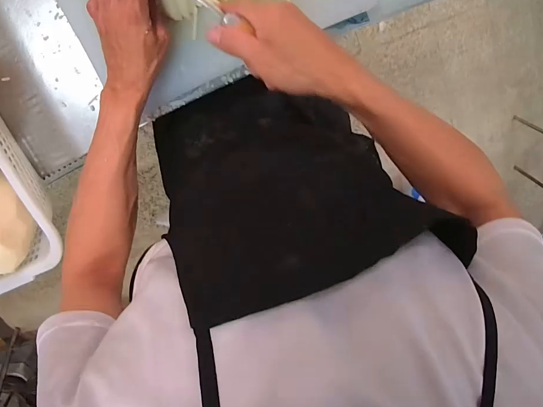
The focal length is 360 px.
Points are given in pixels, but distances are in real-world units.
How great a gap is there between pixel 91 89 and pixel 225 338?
379 mm

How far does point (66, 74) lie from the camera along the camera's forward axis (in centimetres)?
40.3

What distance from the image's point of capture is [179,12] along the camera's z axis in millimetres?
368

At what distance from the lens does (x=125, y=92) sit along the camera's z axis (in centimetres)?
33.7

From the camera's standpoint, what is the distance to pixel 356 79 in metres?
0.291

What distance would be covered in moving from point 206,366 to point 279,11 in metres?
0.271

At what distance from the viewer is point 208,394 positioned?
18.3cm

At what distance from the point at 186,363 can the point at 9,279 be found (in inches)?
15.68

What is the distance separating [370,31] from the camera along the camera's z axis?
1259 mm

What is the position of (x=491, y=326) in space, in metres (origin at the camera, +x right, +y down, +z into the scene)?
(0.144, 0.086, 0.197)

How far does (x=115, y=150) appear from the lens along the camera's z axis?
1.155ft

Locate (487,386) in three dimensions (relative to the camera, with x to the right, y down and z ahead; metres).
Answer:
(0.131, 0.116, 0.170)

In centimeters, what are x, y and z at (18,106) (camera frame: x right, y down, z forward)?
(-35.3, -12.5, 40.1)

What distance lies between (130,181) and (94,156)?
0.050 m

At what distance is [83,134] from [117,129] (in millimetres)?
140

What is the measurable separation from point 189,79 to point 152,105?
61 mm

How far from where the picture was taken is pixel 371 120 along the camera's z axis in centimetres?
30.6

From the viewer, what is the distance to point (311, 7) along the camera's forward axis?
40.5 centimetres
